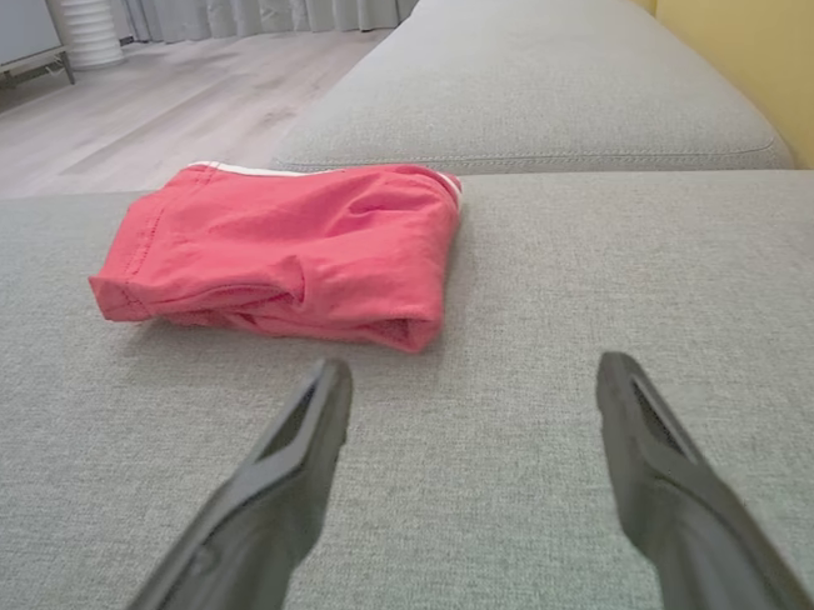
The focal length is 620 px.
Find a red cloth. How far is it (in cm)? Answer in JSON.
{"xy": [299, 284], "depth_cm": 23.3}
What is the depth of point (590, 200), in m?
0.389
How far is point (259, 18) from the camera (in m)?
3.569
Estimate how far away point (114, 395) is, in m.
0.245
